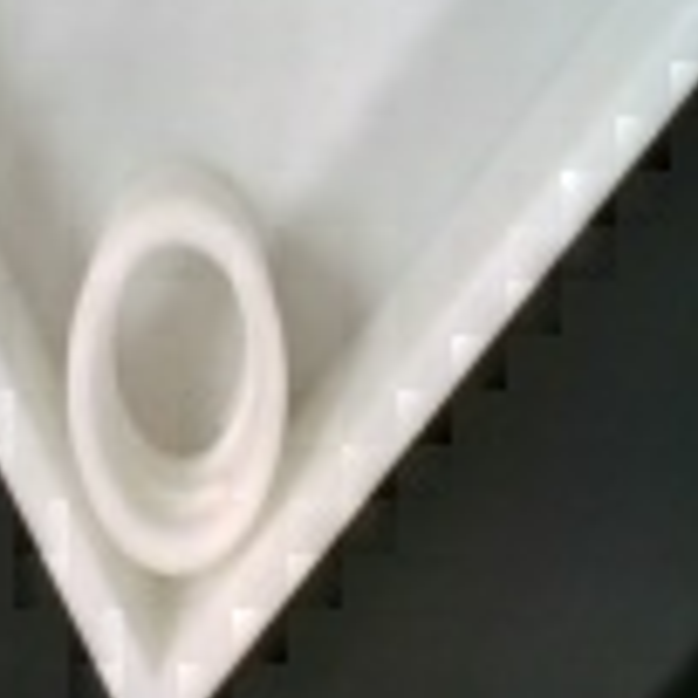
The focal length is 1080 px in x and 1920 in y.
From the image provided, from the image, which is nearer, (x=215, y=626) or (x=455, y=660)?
(x=215, y=626)

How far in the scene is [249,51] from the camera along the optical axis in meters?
0.181

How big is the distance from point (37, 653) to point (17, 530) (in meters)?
0.013

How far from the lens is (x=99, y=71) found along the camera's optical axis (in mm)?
178

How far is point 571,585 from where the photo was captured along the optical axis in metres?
0.200

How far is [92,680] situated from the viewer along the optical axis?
0.191m

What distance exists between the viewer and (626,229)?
0.193m

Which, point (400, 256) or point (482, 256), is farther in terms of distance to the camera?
point (400, 256)

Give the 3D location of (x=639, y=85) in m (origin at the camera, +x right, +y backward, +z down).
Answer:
(0.041, -0.159, -0.021)

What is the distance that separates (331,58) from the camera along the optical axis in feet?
0.601

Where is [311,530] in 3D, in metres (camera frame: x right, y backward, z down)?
(-0.006, -0.163, 0.015)

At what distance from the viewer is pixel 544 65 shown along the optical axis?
18.8cm

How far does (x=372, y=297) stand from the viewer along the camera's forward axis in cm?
18.9

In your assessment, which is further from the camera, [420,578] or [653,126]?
[420,578]

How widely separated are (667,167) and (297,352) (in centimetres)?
6.5

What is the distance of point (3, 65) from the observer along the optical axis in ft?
0.577

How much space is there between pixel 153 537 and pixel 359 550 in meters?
0.045

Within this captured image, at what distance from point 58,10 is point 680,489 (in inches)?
4.67

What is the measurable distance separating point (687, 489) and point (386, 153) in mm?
65

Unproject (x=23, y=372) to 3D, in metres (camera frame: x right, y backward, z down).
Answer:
(-0.050, -0.164, 0.002)
